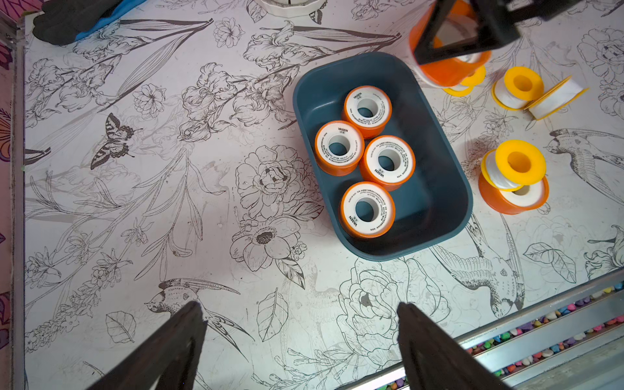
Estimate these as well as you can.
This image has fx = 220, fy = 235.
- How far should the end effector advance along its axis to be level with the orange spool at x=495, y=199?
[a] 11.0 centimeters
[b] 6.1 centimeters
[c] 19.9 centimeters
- c
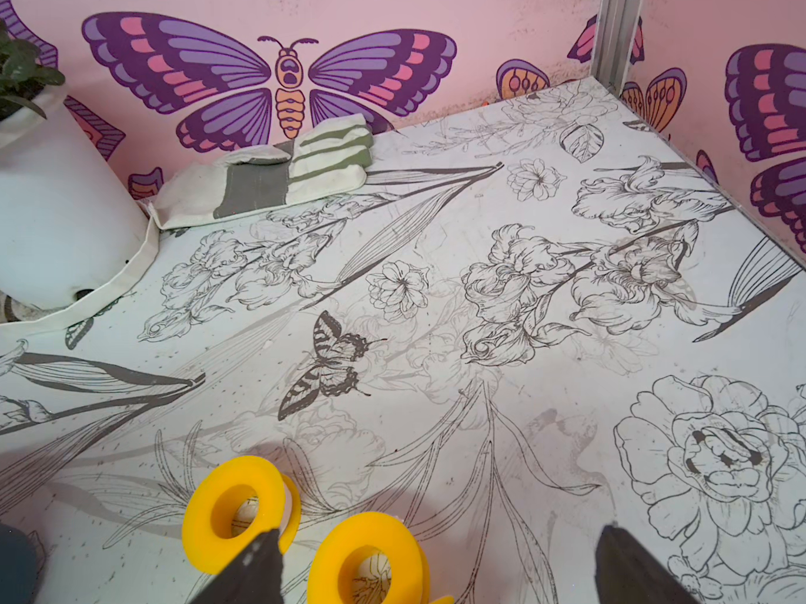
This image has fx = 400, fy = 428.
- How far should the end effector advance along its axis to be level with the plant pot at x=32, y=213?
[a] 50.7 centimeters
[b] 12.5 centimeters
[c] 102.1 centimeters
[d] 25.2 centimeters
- d
